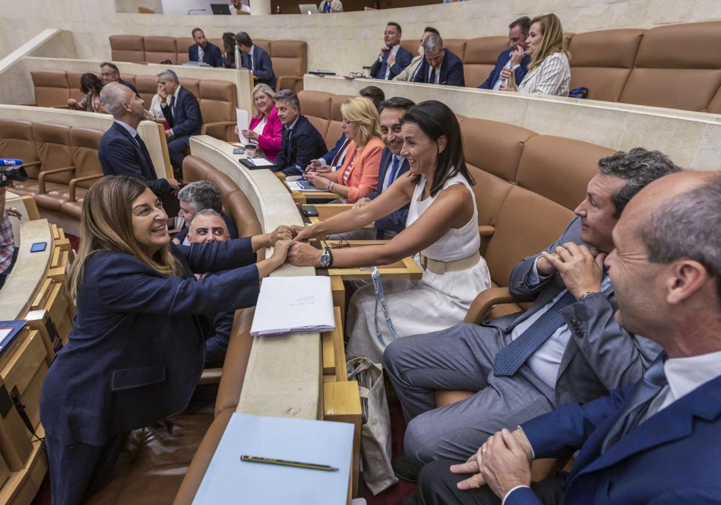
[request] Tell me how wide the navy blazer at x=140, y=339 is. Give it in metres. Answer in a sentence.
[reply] The breadth of the navy blazer at x=140, y=339 is about 0.4 m.
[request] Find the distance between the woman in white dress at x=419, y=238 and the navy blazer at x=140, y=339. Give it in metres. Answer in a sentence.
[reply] The 3D distance between the woman in white dress at x=419, y=238 and the navy blazer at x=140, y=339 comes to 0.9 m.
